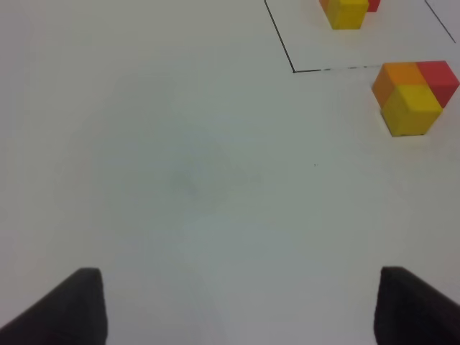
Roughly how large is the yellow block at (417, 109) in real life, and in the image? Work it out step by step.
True span: about 6.3 cm
Edges: (382, 111), (441, 108)
Span in pixels = sqrt((441 - 382)^2 + (111 - 108)^2) = 59 px
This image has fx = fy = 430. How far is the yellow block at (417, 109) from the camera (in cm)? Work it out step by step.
Depth = focal length * true span / span in pixels = 430 * 6.3 / 59 = 45.9 cm
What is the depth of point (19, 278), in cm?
35.2
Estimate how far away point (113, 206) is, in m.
0.401
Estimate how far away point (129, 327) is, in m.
0.336
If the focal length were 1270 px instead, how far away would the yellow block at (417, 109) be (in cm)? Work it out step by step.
Depth = focal length * true span / span in pixels = 1270 * 6.3 / 59 = 135.6 cm
